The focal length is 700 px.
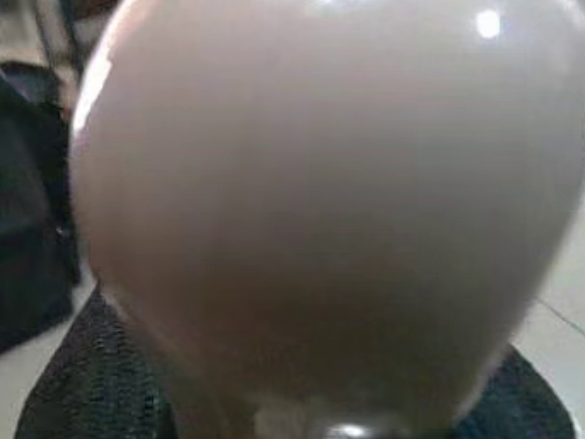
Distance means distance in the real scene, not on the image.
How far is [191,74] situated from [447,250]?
2.4 centimetres

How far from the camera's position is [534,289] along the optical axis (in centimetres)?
6.5

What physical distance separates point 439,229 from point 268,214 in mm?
13

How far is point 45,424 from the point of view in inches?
2.33

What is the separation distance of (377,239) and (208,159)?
1.4 cm

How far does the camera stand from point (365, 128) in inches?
2.08

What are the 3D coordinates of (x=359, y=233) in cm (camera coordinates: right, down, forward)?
(0.5, 0.1, 5.4)

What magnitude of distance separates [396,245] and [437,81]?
1.3cm

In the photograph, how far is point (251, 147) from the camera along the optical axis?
54 mm

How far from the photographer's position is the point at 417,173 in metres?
0.053

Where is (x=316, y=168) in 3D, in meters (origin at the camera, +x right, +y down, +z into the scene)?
(0.002, -0.004, 0.053)

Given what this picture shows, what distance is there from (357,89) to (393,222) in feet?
0.034

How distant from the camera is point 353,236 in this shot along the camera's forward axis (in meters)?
0.054

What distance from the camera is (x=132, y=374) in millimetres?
61

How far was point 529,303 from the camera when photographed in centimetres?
6.5

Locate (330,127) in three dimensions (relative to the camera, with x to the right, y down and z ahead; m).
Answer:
(0.003, -0.007, 0.053)

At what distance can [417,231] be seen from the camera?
0.055 meters
